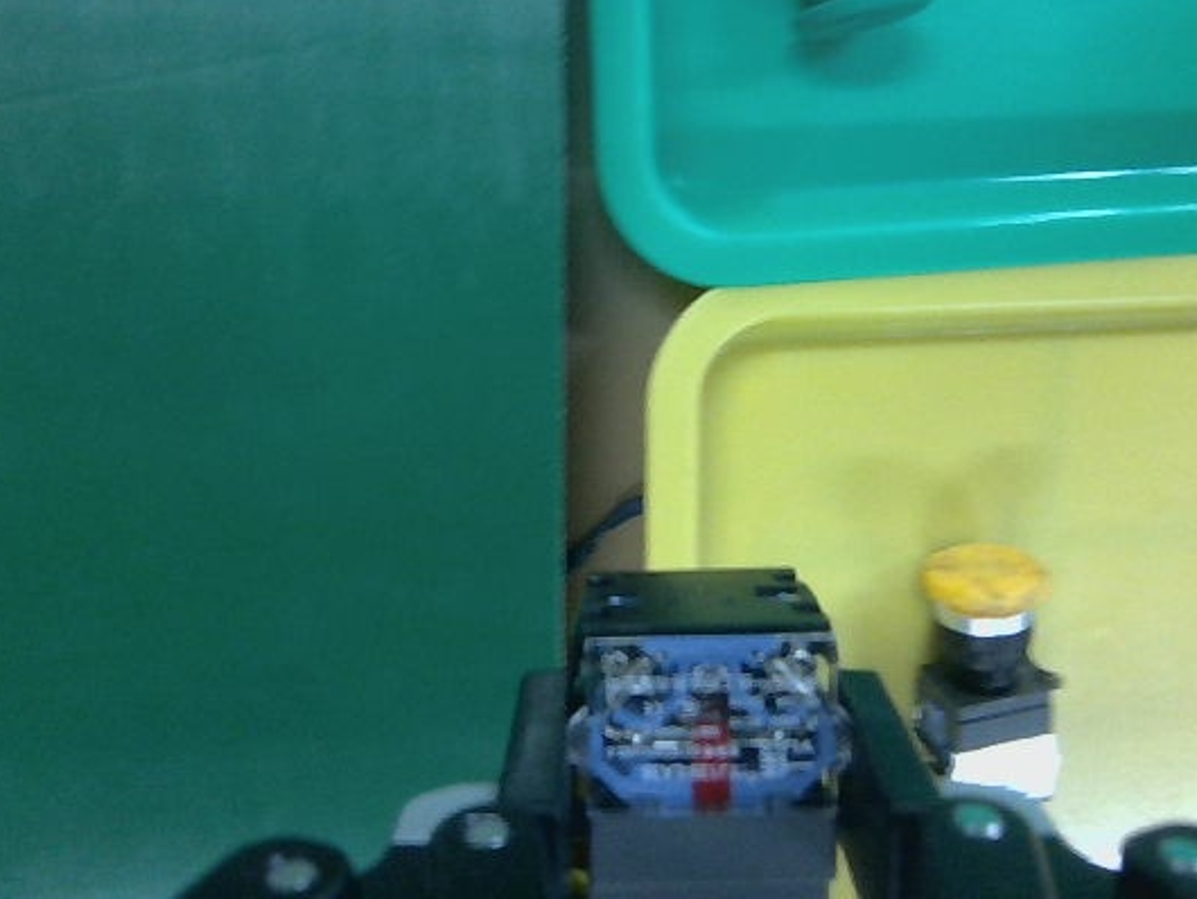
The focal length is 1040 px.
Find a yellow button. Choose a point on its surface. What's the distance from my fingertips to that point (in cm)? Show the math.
Where the fingertips would meet: pixel (703, 742), depth ~ 16.0 cm
Yellow button: pixel (976, 577), depth ~ 33.1 cm
Ahead = object depth - fingertip depth = 33.1 - 16.0 = 17.1 cm
Right of the fingertips ~ 9.8 cm
Down from the fingertips ~ 1.2 cm
Total distance = sqrt(ahead**2 + right**2 + down**2) = sqrt(17.1**2 + 9.8**2 + 1.2**2) = 19.7 cm
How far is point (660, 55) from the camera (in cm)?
29.9
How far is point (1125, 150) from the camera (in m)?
0.331
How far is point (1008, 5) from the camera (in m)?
0.316
